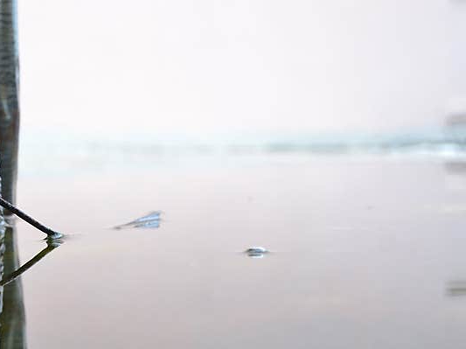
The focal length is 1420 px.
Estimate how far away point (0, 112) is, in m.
1.142
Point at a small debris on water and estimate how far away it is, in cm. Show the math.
Position in the image: (143, 221)
Edge pixels: (114, 228), (161, 217)
Apparent size = √((161 - 114)² + (228 - 217)²) = 48 px
Actual size ≈ 4.0 cm
Depth = focal length · actual size / apparent size = 1420 · 4.0 / 48 = 118.3 cm
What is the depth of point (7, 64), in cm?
113.9
